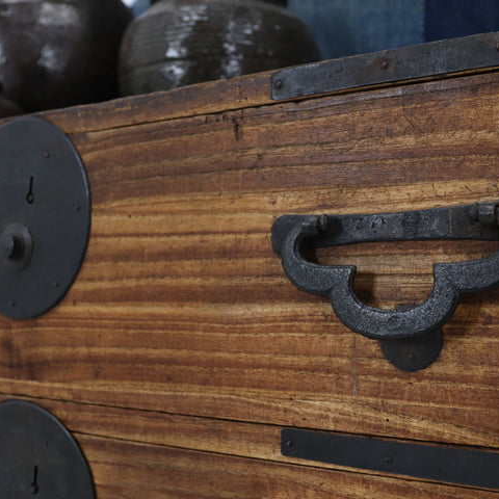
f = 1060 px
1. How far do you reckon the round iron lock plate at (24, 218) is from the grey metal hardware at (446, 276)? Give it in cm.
29.2 cm
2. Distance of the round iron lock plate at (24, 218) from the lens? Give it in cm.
68.0 cm
